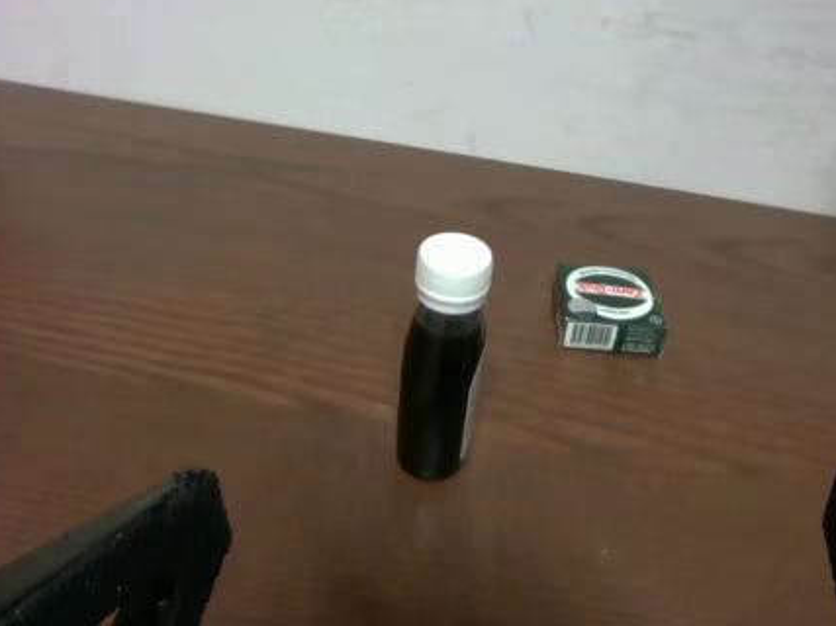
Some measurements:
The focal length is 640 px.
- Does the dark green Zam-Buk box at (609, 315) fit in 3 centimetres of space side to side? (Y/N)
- N
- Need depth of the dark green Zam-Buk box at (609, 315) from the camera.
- It's about 38.1 centimetres away.
